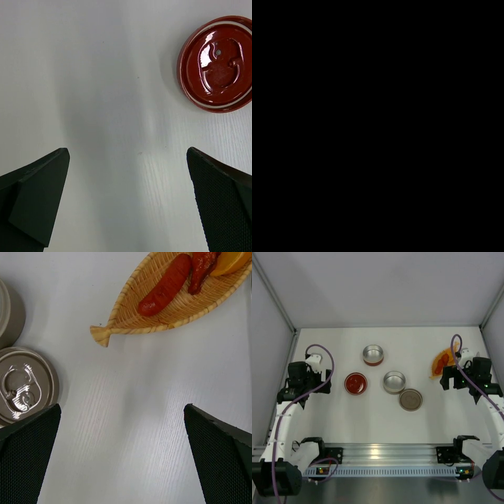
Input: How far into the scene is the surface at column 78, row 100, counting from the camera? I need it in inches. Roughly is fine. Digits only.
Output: 12
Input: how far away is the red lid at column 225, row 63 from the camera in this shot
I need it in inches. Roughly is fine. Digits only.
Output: 10
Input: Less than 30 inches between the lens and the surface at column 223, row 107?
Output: yes
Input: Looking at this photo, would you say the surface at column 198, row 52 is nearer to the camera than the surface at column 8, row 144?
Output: yes
